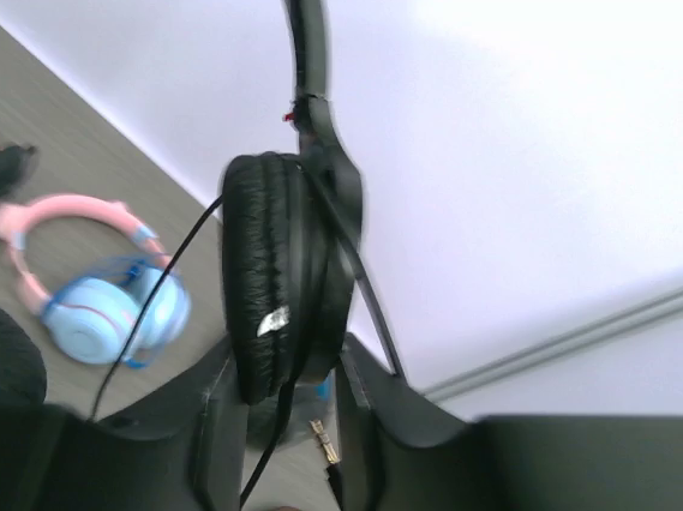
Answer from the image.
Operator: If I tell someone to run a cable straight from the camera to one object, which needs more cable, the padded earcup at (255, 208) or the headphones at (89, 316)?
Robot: the headphones
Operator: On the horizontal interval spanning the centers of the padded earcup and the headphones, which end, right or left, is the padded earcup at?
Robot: right
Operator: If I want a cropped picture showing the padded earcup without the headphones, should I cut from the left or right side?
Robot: left
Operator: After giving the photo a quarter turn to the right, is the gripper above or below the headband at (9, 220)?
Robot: below
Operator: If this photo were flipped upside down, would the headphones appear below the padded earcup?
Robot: no
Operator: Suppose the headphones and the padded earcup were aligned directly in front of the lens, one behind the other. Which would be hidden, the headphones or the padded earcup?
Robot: the headphones
